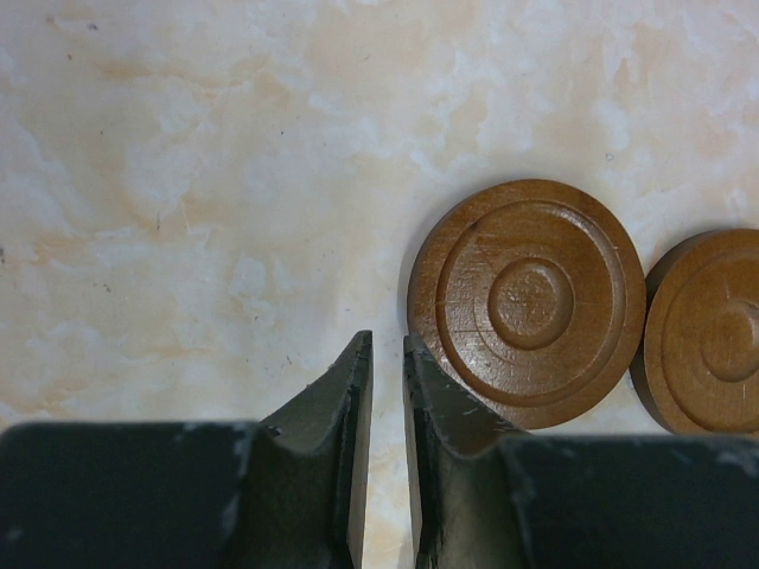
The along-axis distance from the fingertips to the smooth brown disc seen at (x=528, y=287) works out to 50 mm.
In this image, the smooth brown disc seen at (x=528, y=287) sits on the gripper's right.
